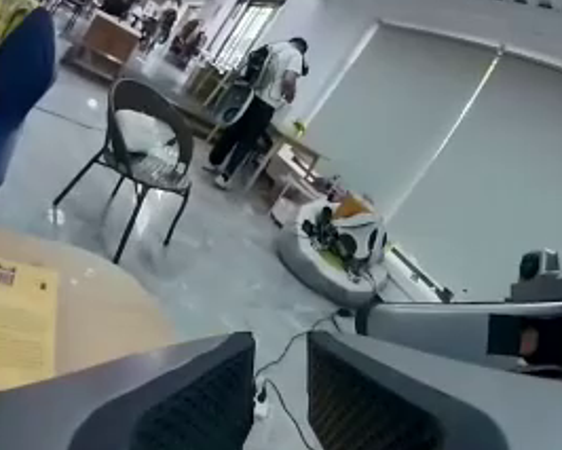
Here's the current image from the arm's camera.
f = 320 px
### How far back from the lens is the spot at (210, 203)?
235.9 cm

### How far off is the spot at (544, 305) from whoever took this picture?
12.4 cm

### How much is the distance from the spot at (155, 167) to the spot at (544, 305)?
144.8 cm

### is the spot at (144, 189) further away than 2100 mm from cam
no

